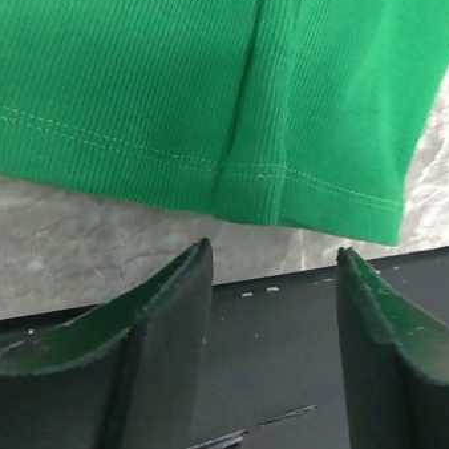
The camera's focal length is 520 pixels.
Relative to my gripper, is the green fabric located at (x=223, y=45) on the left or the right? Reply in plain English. Compared with the jaws, the green fabric located at (x=223, y=45) is off to the left.
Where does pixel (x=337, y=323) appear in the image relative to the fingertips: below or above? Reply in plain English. Pixel (x=337, y=323) appears below the fingertips in the image.
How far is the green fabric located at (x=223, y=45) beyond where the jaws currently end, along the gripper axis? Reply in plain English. Along where the gripper points, the separation between its tips and the green fabric located at (x=223, y=45) is 0.053 metres.
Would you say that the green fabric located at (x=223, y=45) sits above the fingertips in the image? Yes.
